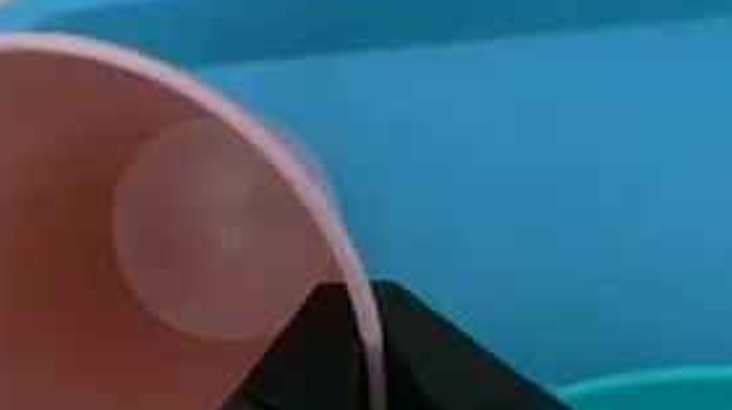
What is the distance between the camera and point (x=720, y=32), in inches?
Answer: The depth is 8.3in.
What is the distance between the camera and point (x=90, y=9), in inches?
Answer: The depth is 7.9in.
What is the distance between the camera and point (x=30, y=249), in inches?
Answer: The depth is 5.2in.
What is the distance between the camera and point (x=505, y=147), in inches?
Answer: The depth is 8.1in.
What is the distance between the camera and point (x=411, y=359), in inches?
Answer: The depth is 3.3in.
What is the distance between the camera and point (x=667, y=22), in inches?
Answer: The depth is 8.3in.
